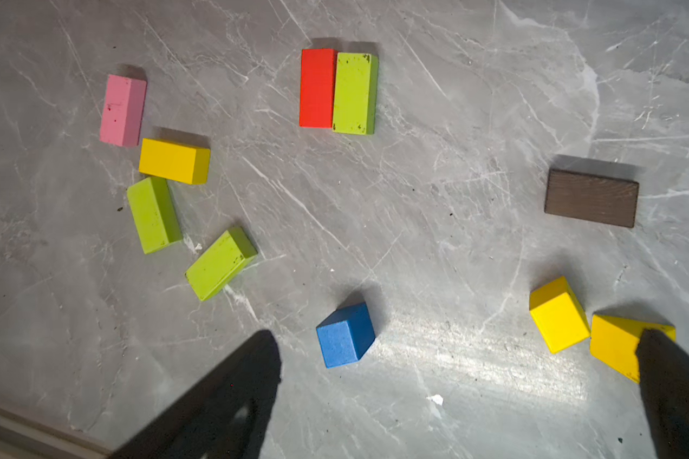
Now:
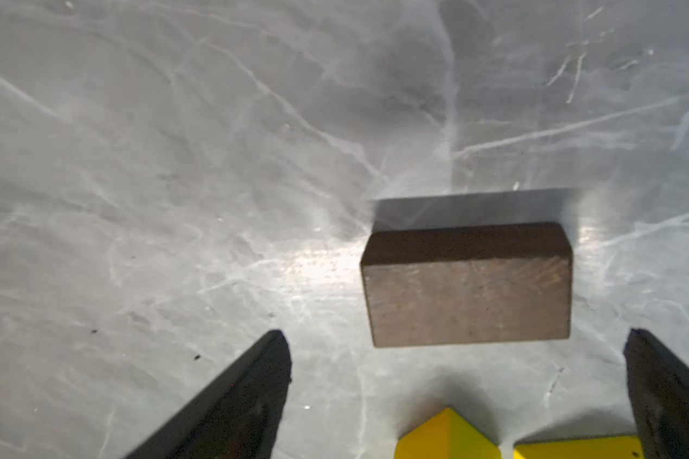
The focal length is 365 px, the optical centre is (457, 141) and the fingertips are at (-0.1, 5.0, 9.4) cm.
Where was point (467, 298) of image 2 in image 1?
[589, 195]
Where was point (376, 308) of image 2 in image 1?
[551, 190]
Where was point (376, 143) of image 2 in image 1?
[561, 130]
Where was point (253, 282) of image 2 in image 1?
[491, 181]
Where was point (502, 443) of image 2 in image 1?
[587, 310]
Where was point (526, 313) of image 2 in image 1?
[614, 209]
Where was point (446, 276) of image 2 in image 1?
[583, 183]
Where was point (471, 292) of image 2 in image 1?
[592, 193]
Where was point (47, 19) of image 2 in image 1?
[460, 65]
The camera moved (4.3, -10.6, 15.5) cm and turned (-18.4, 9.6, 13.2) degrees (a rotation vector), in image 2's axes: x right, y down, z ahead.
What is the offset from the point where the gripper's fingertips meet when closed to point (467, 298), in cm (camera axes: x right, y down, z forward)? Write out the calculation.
Match in image 1: (589, 195)
Lens distortion: small
Corrected for the turn = (589, 195) rotated by (18.4, -9.6, -13.2) degrees = (520, 54)
Shift in y = 54 − 298 = -244 px
Pixels from centre = 54 − 141 = -87 px
Depth = (focal length × move down − pixels from centre × move ahead) ÷ shift = (365 × (-10.6) − (-87) × 15.5) ÷ (-244) = (-3869 − (-1348.5)) ÷ (-244) = -2520.5 ÷ (-244) = 10.3 cm
Right of the camera ≈ 0.3 cm
Down from the camera ≈ 4.2 cm
From the fingertips = (right, down, depth) − fingertips = (0.3, 4.2, 10.3) − (-0.1, 5.0, 9.4) = (0.4, -0.8, 0.9) cm
Between the fingers? maybe
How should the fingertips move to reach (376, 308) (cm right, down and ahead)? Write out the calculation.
Match in image 1: (551, 190)
Lens distortion: small
Corrected for the turn = (551, 190) rotated by (18.4, -9.6, -13.2) degrees = (484, 57)
Shift in y = 57 − 308 = -251 px
Pixels from centre = 57 − 141 = -84 px
Depth = (focal length × move down − pixels from centre × move ahead) ÷ shift = (365 × (-10.6) − (-84) × 15.5) ÷ (-251) = (-3869 − (-1302)) ÷ (-251) = -2567 ÷ (-251) = 10.2 cm
Right of the camera ≈ -2.3 cm
Down from the camera ≈ 4.4 cm
From the fingertips = (right, down, depth) − fingertips = (-2.3, 4.4, 10.2) − (-0.1, 5.0, 9.4) = (-2.2, -0.6, 0.8) cm
Between the fingers? maybe
